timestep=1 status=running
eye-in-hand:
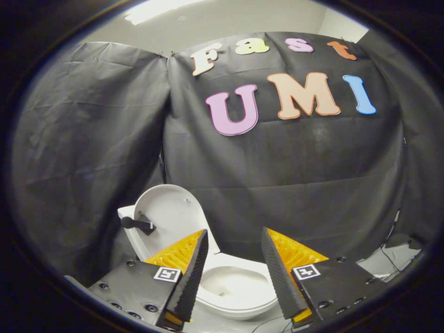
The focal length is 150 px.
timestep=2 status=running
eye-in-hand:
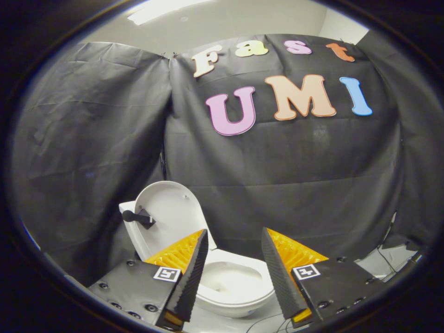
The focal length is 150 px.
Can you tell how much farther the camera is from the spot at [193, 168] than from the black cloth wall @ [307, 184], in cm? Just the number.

21.4

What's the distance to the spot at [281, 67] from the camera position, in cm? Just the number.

63.0

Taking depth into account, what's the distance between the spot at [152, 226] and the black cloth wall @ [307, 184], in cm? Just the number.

76.3

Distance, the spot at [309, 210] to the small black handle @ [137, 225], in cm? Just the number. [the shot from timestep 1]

78.0

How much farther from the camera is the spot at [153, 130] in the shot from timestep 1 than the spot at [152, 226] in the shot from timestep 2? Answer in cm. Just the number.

29.4

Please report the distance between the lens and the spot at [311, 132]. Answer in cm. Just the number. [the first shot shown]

62.2

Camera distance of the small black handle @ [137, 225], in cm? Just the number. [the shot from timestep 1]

41.4

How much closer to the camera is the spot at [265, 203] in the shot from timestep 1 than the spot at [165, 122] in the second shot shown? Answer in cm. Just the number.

19.1

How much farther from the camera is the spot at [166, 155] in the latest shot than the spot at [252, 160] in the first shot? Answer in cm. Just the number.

18.3

